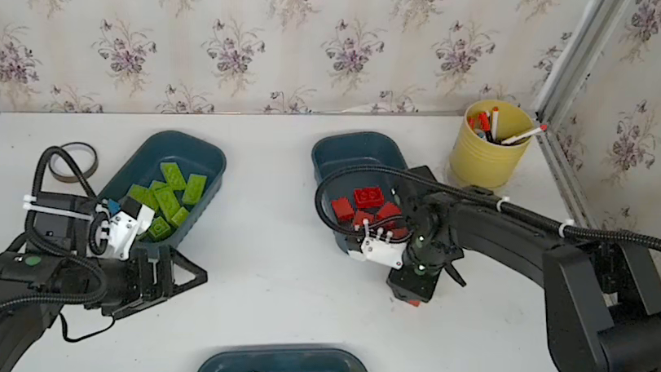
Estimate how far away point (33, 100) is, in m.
1.240
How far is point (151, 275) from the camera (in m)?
0.724
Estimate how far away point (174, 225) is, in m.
1.030
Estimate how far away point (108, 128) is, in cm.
121.6
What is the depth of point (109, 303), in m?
0.719
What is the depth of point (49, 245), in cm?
65.7
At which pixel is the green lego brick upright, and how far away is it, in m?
(191, 192), 1.095 m
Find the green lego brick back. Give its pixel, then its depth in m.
(171, 171), 1.122 m
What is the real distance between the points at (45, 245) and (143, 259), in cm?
12.0
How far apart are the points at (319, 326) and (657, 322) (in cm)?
49.8
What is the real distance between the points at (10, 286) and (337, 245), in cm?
59.1
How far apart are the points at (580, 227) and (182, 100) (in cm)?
80.6
